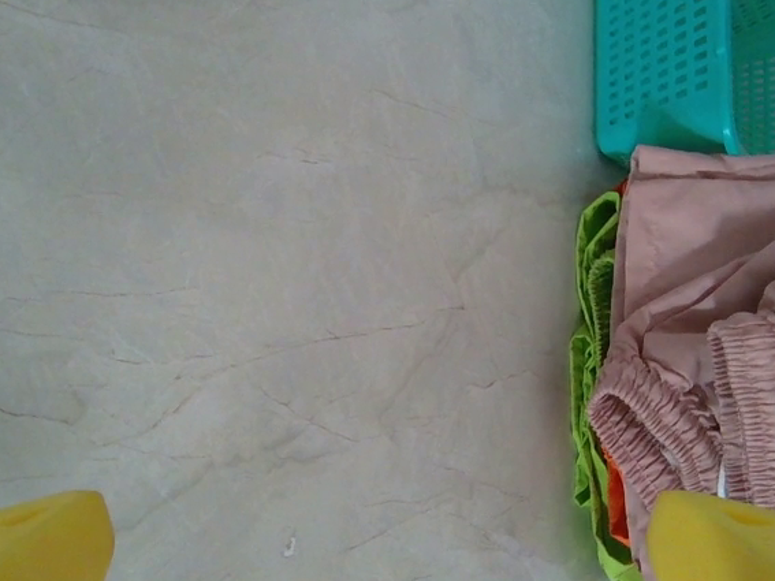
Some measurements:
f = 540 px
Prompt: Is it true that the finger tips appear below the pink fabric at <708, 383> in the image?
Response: Yes.

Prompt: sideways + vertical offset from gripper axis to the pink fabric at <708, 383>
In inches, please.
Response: 7.6 inches to the right, 3.8 inches down.

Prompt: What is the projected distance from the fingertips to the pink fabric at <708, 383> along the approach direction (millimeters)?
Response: About 192 millimeters.

